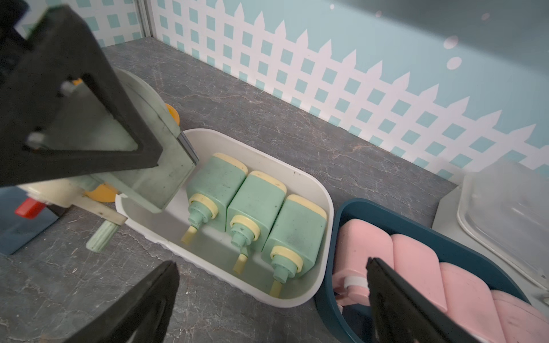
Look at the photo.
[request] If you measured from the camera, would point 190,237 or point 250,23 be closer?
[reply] point 190,237
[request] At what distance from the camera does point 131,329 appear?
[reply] 6.9cm
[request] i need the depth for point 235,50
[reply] 55.0cm
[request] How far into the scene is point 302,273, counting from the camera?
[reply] 20.6cm
